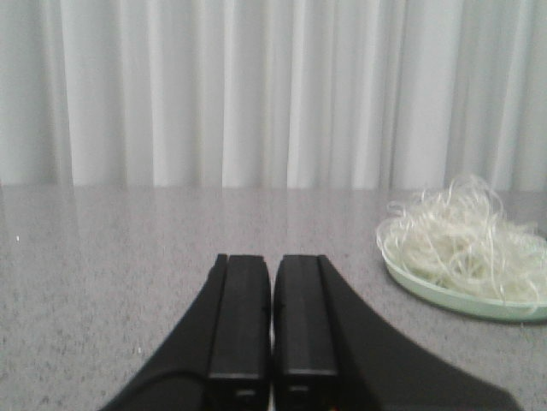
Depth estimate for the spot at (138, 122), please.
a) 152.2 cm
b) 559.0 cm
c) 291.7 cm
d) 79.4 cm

d) 79.4 cm

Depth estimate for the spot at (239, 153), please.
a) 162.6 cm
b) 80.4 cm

b) 80.4 cm

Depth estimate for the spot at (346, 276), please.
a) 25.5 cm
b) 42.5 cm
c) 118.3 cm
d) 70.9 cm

b) 42.5 cm

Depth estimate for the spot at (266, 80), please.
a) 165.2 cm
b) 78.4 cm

b) 78.4 cm

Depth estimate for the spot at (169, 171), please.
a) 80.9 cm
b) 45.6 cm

a) 80.9 cm

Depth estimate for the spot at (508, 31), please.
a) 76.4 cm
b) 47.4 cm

a) 76.4 cm

